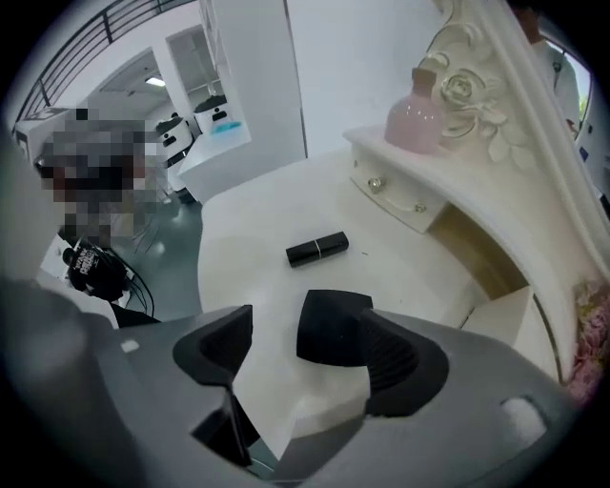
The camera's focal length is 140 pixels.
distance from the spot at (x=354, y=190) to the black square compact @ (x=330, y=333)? 22.8 cm
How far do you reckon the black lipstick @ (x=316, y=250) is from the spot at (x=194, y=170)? 67.1 cm
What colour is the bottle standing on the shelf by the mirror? The bottle is pale pink.
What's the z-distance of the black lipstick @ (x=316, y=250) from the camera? 16.6 cm
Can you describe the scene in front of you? My gripper is open over a white vanity table with a black tube and a black squarish item lying on it. A small shelf with drawers and an ornate carved mirror frame stand on the right, with a pink vase-like bottle on the shelf. In the background is a bright room with a railing, other equipment and a blurred-out area on the left.
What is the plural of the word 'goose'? Geese.
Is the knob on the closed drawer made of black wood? No, it's clear and shiny.
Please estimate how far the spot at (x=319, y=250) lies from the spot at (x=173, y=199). 320.6 cm
